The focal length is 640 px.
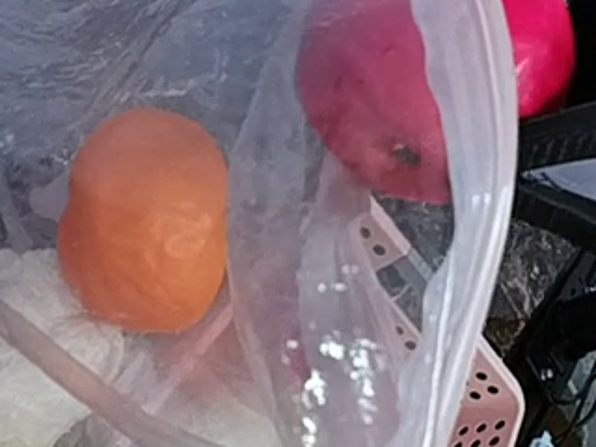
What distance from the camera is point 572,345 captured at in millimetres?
616

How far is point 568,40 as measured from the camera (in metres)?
0.14

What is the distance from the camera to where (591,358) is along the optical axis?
64.8 cm

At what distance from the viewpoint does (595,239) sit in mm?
157

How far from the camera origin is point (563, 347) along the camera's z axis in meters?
0.61
